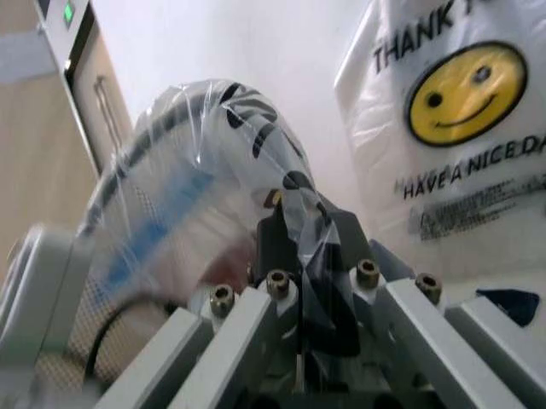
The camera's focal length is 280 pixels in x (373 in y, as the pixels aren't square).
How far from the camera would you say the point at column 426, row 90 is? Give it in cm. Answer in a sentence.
The z-distance from the camera to the point at column 426, row 90 is 37.4 cm.
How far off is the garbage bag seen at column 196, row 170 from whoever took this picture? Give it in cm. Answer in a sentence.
The garbage bag seen at column 196, row 170 sits 15.4 cm from the camera.
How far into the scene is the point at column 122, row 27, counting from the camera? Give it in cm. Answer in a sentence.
Measured from the camera, the point at column 122, row 27 is 76.8 cm away.
